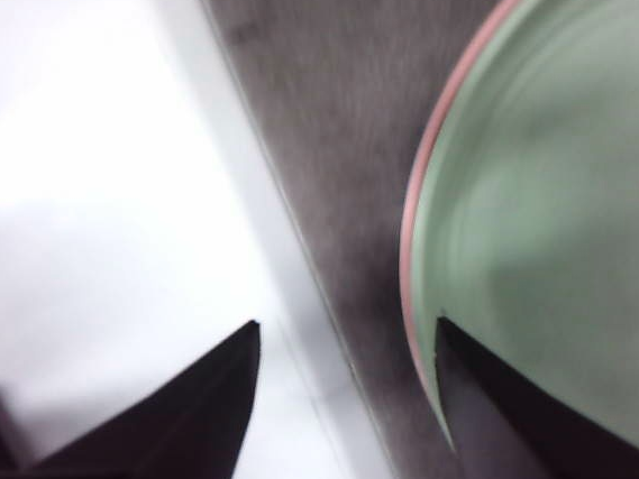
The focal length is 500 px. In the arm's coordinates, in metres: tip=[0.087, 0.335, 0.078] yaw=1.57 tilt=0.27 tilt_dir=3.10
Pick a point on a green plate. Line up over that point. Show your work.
Green plate: at (554, 247)
Spot straight below the gripper: (347, 284)
Error right in the image ≈ 0.070 m
Error up in the image ≈ 0.015 m
Image right, in the arm's axes = (cos(yaw), sin(yaw)) = (cos(1.57), sin(1.57)) = (0.001, 1.000)
Image up, in the arm's axes = (-sin(yaw), cos(yaw)) = (-1.000, 0.001)
Move = error right * image right + error up * image up = 0.070 * (0.001, 1.000) + 0.015 * (-1.000, 0.001) = (-0.015, 0.070) m
Target = tip + move = (0.087, 0.335) + (-0.015, 0.070) = (0.072, 0.405) m
Distance to move = sqrt((-0.015)^2 + 0.070^2) = 0.072 m
Lined up before the move (within 0.02 m)? 0.072 >= 0.02, so no
